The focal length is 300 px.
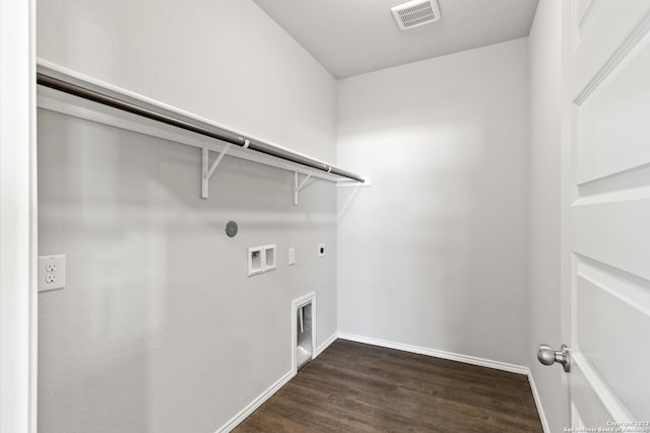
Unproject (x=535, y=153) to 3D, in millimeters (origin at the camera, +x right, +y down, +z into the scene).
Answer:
(1442, -431, 2027)

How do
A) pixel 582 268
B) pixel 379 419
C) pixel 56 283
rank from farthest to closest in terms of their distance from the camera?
pixel 379 419 > pixel 56 283 > pixel 582 268

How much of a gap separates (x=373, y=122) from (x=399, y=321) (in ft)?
6.35

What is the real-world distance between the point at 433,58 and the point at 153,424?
3.22m

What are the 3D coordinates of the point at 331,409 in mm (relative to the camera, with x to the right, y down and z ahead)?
(43, 1245, 1911)

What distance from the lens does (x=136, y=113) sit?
40.8 inches

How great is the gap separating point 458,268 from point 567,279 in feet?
6.12

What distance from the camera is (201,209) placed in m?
1.56

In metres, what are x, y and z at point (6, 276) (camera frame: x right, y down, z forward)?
(-0.44, 0.08, 0.41)

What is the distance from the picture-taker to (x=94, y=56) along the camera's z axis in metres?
1.12

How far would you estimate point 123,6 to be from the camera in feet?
3.94

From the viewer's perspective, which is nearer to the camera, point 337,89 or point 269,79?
point 269,79

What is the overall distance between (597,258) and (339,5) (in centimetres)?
210

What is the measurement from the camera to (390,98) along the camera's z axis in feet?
9.31

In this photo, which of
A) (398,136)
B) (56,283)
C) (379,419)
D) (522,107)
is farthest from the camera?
(398,136)

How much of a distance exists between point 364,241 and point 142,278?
2.03 m

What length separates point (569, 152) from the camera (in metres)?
0.76

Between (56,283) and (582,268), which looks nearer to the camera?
(582,268)

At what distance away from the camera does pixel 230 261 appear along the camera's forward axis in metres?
1.73

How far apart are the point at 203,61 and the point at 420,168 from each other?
6.31 ft

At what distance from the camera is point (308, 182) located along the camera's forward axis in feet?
8.25

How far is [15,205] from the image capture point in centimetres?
42

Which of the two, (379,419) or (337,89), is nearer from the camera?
(379,419)
